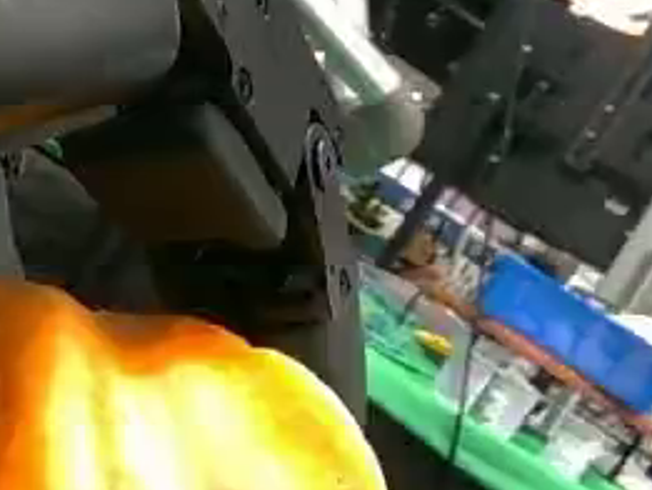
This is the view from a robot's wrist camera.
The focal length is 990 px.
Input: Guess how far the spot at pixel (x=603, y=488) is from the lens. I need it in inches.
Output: ~43.0 inches
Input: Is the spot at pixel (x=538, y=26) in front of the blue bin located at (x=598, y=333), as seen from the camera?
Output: no
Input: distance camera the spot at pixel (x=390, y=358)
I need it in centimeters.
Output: ~106.9 centimeters
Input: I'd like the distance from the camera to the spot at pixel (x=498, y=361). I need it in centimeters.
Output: ~109.7 centimeters
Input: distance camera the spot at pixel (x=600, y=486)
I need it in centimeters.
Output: ~109.2 centimeters
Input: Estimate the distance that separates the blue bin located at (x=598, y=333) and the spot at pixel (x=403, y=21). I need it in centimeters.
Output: ~478.8 centimeters
